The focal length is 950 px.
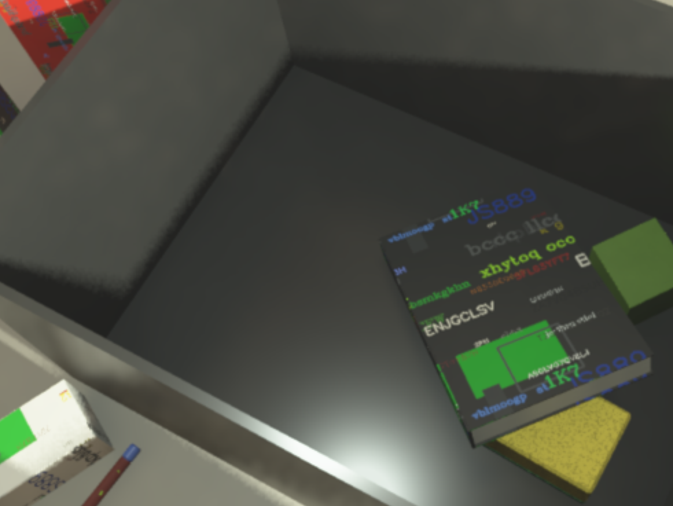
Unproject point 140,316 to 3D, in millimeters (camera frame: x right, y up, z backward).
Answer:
(-139, -45, -697)

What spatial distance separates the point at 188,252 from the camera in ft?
2.343

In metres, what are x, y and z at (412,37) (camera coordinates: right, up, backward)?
(0.052, 0.147, -0.647)

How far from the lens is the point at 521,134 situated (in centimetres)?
67.9

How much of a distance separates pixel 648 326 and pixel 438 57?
23.7cm

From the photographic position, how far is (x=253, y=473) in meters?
0.616

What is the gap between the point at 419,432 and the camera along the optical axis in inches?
25.13

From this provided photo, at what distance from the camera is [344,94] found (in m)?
0.756

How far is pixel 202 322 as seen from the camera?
690 millimetres

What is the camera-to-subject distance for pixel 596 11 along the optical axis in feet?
1.720

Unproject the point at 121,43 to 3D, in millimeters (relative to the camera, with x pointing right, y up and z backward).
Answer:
(-124, 121, -557)

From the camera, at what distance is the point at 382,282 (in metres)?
0.686

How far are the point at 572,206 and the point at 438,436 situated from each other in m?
0.197

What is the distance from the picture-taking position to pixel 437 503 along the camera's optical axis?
618mm

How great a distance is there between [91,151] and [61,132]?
0.035 metres
